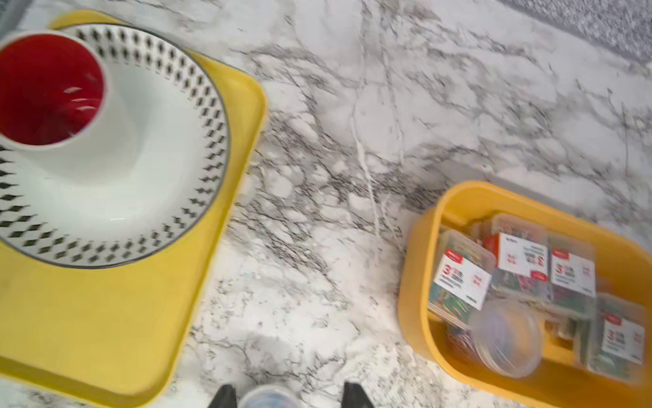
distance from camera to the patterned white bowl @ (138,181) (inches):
10.6
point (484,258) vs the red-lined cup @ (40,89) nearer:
red-lined cup @ (40,89)
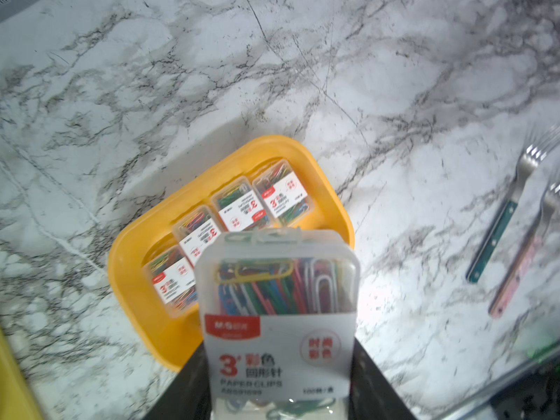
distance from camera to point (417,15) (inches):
12.1
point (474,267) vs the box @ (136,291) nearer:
box @ (136,291)
